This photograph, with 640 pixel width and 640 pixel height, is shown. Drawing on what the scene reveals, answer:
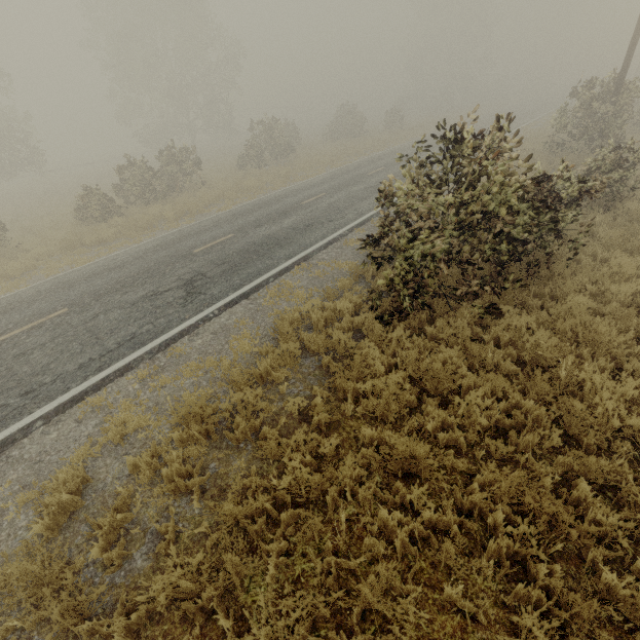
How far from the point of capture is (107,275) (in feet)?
34.5

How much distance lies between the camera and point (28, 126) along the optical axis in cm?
2970

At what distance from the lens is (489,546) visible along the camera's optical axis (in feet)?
11.2

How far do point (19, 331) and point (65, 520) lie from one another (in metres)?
6.12

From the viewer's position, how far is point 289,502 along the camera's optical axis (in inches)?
165

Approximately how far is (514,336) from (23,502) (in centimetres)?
810

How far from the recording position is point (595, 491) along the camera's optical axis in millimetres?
3683

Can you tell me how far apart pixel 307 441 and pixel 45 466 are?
406 cm

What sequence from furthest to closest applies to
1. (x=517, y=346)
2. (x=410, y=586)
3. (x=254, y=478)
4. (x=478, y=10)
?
(x=478, y=10)
(x=517, y=346)
(x=254, y=478)
(x=410, y=586)

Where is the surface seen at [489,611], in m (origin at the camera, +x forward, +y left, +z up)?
(3.16, -1.63, -2.80)

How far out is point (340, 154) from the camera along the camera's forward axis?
86.5 ft

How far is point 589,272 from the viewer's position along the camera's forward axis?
753cm

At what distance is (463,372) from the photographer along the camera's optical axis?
519cm

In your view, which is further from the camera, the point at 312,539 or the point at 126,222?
the point at 126,222

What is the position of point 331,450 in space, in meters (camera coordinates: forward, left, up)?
(4.66, -0.16, -1.85)

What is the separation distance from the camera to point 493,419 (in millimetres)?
4651

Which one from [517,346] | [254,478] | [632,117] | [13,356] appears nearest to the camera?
[254,478]

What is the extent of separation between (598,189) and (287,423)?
7.85 meters

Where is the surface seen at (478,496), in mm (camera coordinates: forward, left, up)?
(3819, -1834, -2048)

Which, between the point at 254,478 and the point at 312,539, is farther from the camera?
the point at 254,478

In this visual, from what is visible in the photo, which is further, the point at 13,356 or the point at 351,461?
the point at 13,356
